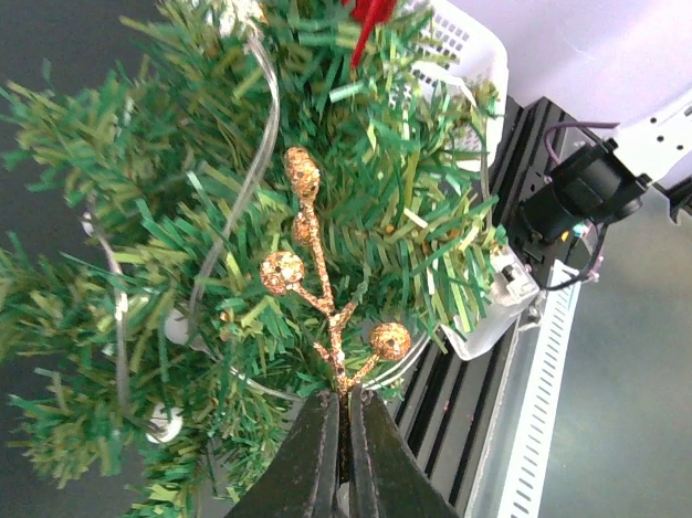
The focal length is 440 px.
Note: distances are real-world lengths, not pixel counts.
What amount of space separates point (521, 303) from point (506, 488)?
0.30 meters

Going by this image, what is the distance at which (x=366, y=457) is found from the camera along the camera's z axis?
6.2cm

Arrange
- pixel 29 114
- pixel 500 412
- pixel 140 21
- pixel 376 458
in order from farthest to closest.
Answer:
pixel 140 21
pixel 500 412
pixel 29 114
pixel 376 458

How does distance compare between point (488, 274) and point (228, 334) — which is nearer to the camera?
point (228, 334)

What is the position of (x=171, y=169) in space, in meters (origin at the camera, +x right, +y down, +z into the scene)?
(-0.063, -0.032, 0.157)

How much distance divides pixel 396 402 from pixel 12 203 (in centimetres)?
35.2

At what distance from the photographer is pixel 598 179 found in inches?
17.67

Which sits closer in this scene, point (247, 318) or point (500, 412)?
point (247, 318)

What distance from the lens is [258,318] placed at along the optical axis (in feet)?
0.34

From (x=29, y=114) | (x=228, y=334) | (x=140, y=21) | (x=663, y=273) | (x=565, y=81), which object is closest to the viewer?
(x=228, y=334)

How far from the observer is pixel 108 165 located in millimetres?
141

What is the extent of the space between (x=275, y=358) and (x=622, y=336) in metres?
0.56

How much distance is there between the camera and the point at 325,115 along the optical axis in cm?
11.9

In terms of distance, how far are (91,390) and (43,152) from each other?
0.231 ft

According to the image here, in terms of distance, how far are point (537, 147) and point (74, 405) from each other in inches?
27.49

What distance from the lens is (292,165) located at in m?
0.10

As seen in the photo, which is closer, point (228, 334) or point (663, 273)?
point (228, 334)

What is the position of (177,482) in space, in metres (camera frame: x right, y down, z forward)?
(-0.066, 0.087, 0.168)

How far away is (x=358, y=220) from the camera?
132mm

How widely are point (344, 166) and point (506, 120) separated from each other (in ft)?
2.17

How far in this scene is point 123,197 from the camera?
143mm

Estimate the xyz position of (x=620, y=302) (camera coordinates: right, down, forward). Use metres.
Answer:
(0.365, 0.057, 0.572)

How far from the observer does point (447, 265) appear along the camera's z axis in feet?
0.41
